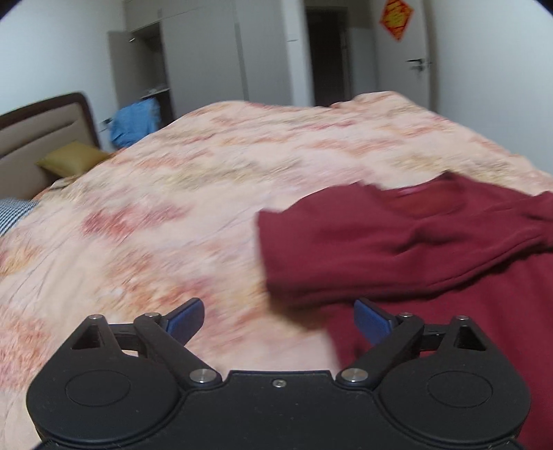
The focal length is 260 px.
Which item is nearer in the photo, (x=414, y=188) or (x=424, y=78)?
(x=414, y=188)

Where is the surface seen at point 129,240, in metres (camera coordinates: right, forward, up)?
(-0.216, 0.329, -0.002)

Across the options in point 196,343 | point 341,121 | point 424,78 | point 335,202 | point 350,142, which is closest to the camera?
point 196,343

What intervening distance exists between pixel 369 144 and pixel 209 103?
2.395 meters

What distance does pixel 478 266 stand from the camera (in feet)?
0.678

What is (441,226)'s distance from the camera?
0.859ft

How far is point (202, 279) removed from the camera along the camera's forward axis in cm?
26.1

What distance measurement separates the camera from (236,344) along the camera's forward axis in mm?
190

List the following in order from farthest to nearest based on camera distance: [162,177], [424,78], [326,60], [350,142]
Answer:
[326,60]
[424,78]
[350,142]
[162,177]

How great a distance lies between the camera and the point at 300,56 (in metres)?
2.210

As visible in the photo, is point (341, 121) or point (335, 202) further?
point (341, 121)

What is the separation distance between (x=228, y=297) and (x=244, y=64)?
2743 mm

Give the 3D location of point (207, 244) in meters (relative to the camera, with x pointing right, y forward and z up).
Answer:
(-0.090, 0.314, -0.007)

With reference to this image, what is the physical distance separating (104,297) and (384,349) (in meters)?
0.279

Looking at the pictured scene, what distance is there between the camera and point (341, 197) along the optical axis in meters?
0.349

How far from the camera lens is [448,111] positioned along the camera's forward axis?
72.57 inches

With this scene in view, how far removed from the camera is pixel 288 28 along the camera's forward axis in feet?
6.630

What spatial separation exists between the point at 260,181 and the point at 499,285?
40.6cm

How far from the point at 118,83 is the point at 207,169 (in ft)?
8.404

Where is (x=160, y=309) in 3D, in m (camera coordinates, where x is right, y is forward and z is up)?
(-0.114, 0.223, -0.066)

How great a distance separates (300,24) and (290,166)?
8.384 ft

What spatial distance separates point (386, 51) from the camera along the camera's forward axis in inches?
77.68

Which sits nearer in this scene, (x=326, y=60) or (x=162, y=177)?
(x=162, y=177)
